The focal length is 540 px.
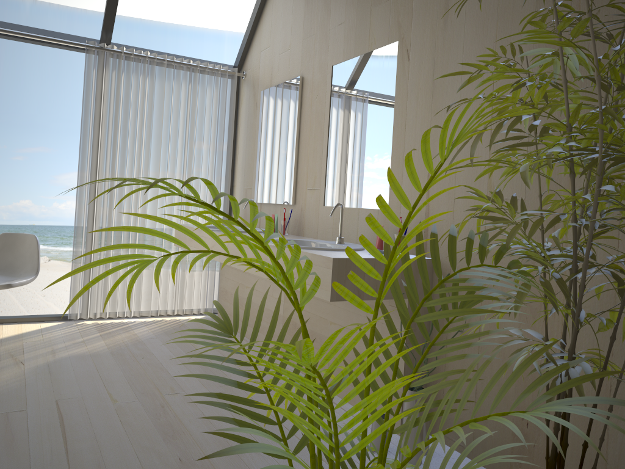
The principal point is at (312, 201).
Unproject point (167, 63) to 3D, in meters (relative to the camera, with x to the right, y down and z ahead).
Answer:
(-1.15, -1.10, 4.29)

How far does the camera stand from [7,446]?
2.04 m

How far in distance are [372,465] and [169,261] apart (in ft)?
11.1

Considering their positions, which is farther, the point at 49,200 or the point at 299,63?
the point at 49,200

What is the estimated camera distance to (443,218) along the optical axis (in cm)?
239

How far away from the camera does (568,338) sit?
1824 mm

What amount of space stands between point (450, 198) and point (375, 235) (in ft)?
1.88

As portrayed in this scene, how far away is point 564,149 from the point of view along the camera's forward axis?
0.89m

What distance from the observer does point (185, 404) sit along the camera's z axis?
257 centimetres

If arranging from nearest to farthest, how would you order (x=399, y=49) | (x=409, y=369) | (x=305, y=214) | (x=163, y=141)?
(x=409, y=369) < (x=399, y=49) < (x=305, y=214) < (x=163, y=141)

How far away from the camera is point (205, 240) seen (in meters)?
3.59

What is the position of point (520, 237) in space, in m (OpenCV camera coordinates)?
(0.78, 0.13, 2.02)

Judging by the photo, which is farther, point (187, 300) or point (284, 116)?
point (187, 300)

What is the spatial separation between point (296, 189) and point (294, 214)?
173 mm

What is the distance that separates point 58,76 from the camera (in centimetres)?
1326

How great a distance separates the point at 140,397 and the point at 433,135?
6.16 ft

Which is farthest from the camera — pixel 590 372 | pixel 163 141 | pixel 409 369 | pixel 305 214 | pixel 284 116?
pixel 163 141

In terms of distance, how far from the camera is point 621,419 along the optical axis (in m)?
0.67

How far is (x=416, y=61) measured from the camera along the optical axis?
8.57ft

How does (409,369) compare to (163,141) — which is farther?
(163,141)

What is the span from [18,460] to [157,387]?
0.87m

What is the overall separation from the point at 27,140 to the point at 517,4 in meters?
13.3

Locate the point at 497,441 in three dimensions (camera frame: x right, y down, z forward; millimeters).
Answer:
(704, 914, 2060)
